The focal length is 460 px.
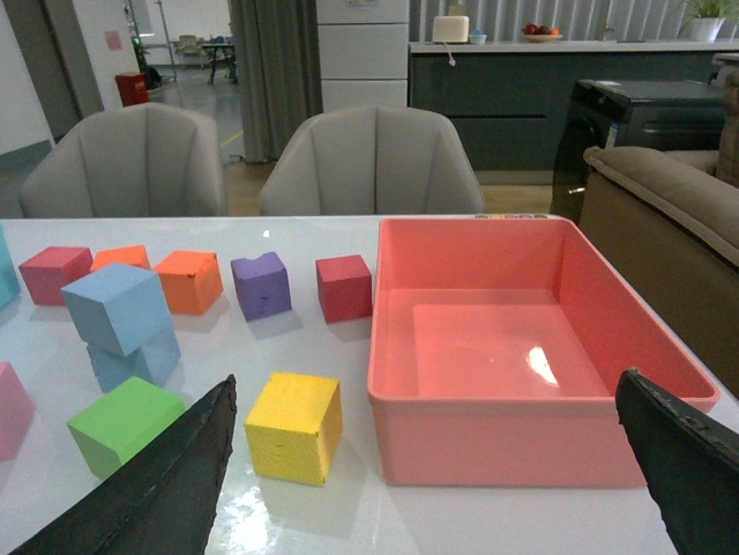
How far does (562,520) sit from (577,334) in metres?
0.246

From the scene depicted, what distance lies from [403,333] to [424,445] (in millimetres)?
223

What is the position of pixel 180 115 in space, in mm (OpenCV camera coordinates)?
(-423, -375, 1022)

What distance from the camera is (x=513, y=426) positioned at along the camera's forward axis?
326 mm

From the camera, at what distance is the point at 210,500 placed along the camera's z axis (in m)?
0.087

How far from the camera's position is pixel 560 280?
601mm

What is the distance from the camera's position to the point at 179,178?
1.023 m

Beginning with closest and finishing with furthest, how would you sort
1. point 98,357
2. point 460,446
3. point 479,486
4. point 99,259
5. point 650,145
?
point 460,446
point 479,486
point 98,357
point 99,259
point 650,145

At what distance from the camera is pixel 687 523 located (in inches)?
3.17

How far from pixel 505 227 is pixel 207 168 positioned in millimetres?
679

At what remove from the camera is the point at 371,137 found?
1.014 meters

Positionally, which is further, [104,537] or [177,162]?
[177,162]

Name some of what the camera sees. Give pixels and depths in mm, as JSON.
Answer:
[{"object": "pink tub", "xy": [508, 429], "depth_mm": 329}, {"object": "yellow cube", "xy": [293, 427], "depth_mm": 346}]

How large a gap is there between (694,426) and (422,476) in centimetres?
31.1

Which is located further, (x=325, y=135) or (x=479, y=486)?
(x=325, y=135)

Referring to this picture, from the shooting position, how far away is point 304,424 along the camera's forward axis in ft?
1.143

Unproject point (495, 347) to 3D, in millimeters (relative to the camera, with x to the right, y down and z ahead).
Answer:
(144, 74, 527)

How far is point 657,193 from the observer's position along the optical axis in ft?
4.217
